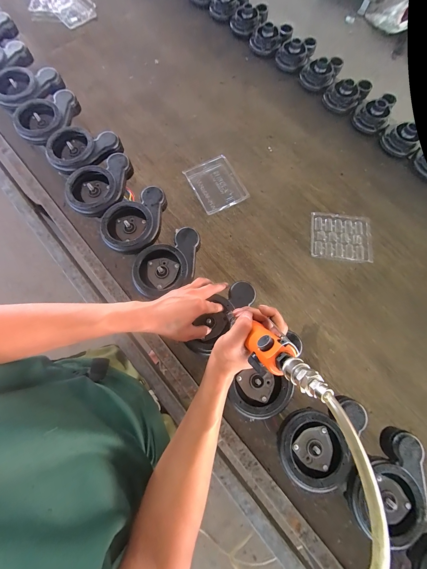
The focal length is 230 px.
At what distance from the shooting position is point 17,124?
1.797 ft

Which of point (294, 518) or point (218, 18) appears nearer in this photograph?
point (294, 518)

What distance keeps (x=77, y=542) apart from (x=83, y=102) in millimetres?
1168

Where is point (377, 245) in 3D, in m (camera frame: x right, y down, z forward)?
(0.502, -0.120, 0.696)

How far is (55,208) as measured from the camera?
2.298ft

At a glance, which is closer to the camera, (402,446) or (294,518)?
(402,446)

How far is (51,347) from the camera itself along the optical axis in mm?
310

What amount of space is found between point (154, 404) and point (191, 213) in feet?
1.756

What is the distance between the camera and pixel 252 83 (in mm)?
868

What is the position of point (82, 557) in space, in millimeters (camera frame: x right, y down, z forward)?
(-115, 239, 199)

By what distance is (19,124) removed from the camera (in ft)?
1.803

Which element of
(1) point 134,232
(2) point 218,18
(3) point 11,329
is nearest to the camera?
(3) point 11,329

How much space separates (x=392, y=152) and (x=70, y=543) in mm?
1140

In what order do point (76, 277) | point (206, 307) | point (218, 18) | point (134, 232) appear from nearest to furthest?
1. point (206, 307)
2. point (134, 232)
3. point (76, 277)
4. point (218, 18)

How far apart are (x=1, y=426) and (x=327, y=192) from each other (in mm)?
901

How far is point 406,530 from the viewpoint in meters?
0.356

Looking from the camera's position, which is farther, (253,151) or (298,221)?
(253,151)

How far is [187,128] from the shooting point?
807 millimetres

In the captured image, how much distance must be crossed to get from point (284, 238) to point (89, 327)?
1.894 feet

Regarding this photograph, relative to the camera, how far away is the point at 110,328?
326 millimetres

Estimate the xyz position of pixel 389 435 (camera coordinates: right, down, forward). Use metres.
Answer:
(0.317, 0.271, 0.409)

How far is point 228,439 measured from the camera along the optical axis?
54.6cm

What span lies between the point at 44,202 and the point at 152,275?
51.4 centimetres
